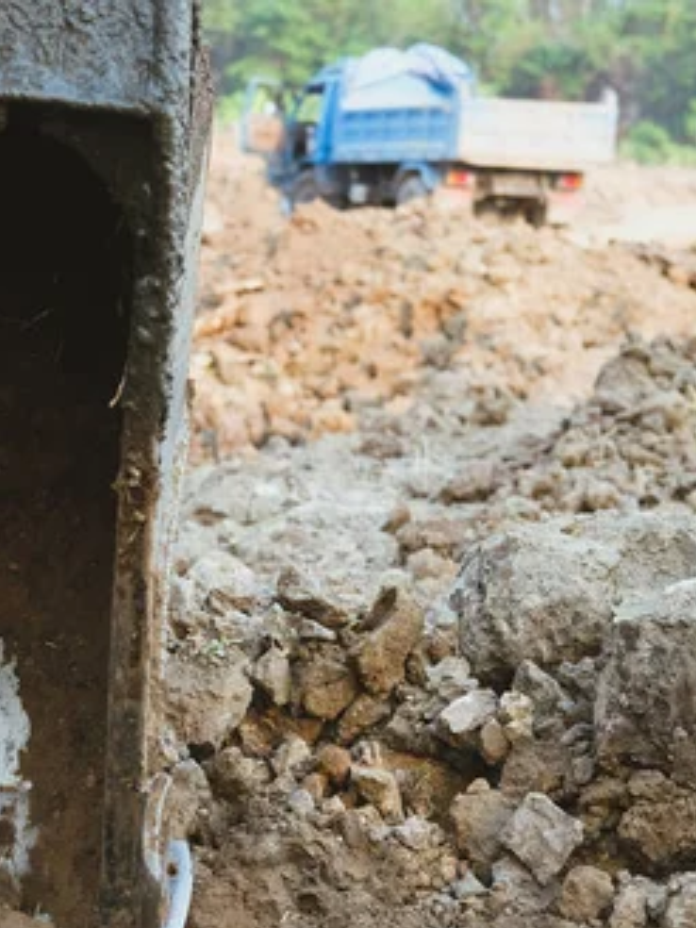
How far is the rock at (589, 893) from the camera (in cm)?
254.1
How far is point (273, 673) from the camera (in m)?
2.99
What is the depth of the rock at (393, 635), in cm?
303.3
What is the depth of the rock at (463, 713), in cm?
291.6
